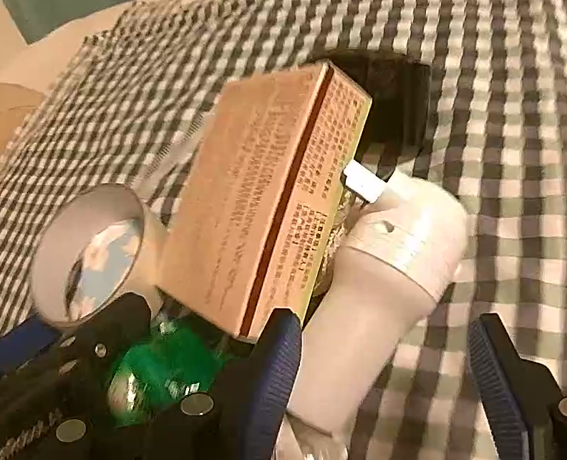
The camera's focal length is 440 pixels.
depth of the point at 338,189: 165 millimetres.
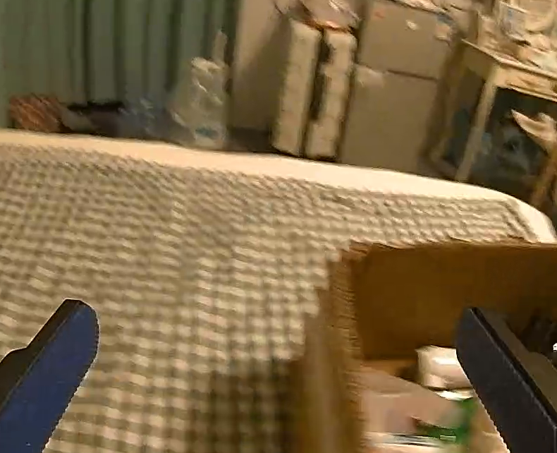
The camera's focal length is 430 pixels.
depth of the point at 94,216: 523 millimetres.
